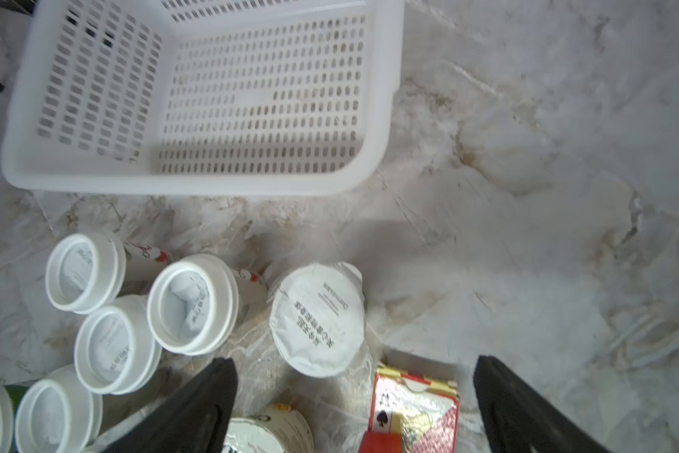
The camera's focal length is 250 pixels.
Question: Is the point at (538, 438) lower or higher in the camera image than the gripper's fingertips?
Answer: lower

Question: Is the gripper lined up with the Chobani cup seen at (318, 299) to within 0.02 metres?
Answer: no

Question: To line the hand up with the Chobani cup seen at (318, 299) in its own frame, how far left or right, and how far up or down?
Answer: 0.029 metres left; 0.038 metres down

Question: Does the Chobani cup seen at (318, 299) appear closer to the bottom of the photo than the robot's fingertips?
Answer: no

